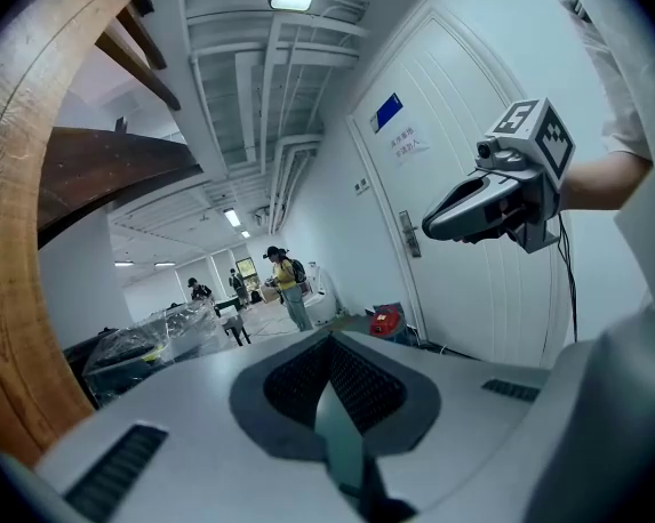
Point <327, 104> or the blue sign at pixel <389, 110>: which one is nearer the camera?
the blue sign at pixel <389, 110>
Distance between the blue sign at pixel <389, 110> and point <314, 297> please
3.22 metres
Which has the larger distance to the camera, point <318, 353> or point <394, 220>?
point <394, 220>
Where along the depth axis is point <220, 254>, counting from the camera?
4.99 metres
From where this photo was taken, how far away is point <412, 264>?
1.24 metres
